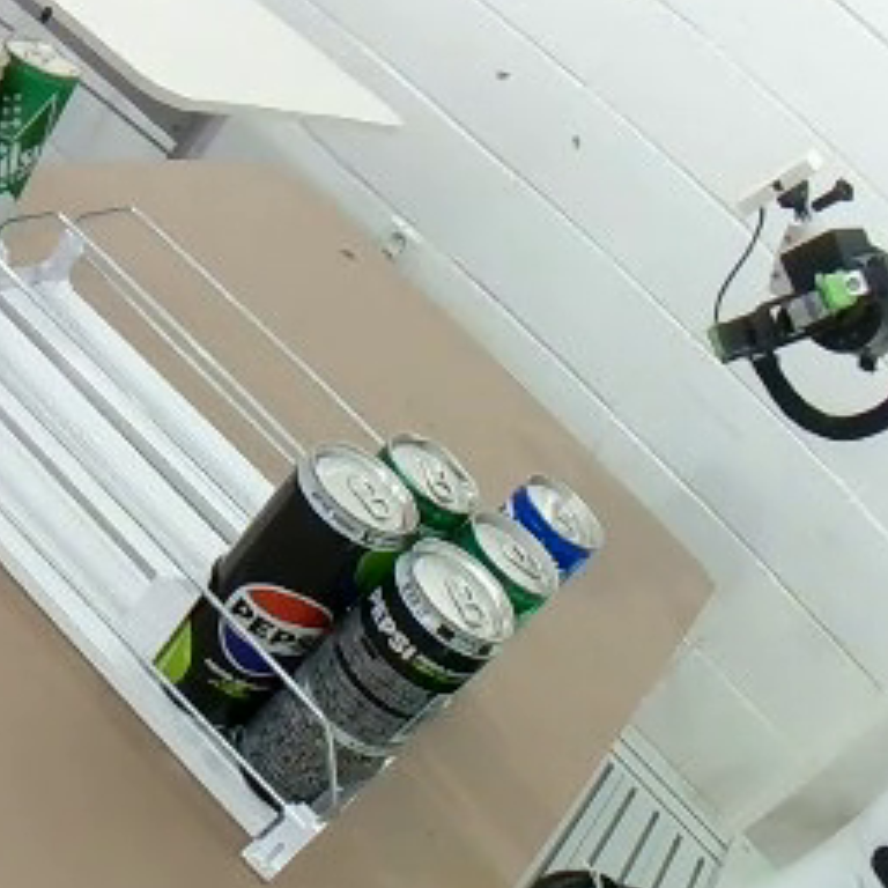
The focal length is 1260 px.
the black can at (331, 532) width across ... 50 millimeters.
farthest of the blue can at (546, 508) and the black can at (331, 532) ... The blue can.
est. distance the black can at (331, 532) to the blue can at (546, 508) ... 168 millimeters.
